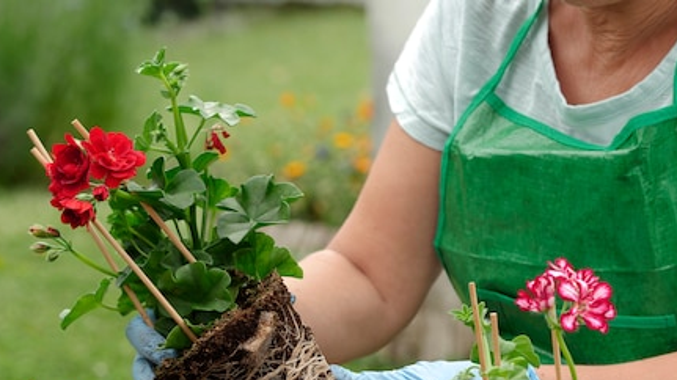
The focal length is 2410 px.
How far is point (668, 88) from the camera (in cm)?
204.3
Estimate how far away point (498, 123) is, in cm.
216.0
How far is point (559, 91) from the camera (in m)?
2.124
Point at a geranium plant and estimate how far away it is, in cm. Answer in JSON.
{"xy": [193, 267], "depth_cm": 178.5}
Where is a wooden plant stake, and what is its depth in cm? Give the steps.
Location: (117, 245)
Edges: (32, 131), (192, 341)
Size in the image = √((192 − 32)² + (341 − 131)²) = 264 px
Physical size ≈ 19.0 cm
Distance from the camera = focal length × physical size ÷ size in the image = 2410 × 19.0 ÷ 264 = 173.4 cm
